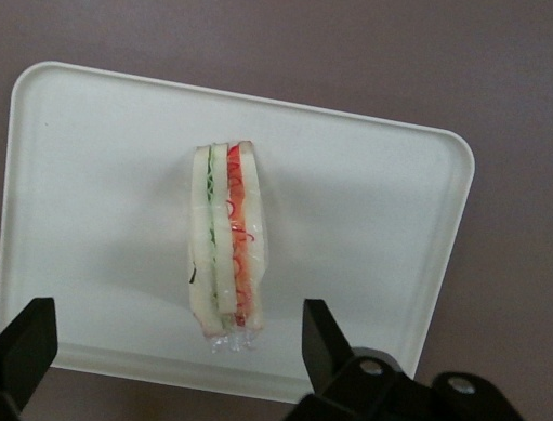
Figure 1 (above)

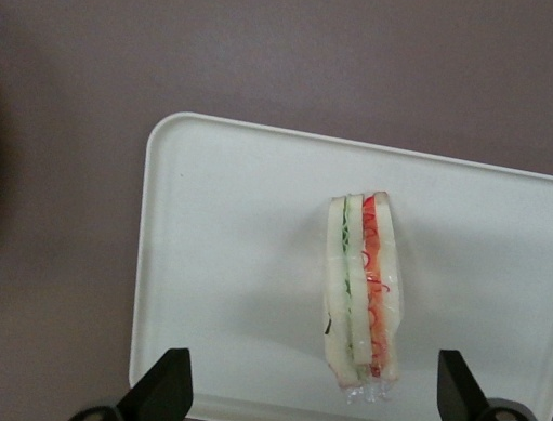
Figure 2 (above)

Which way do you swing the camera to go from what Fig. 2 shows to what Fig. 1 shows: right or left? Right
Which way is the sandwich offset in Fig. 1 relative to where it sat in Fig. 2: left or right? Left
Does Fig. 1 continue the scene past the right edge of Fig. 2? Yes
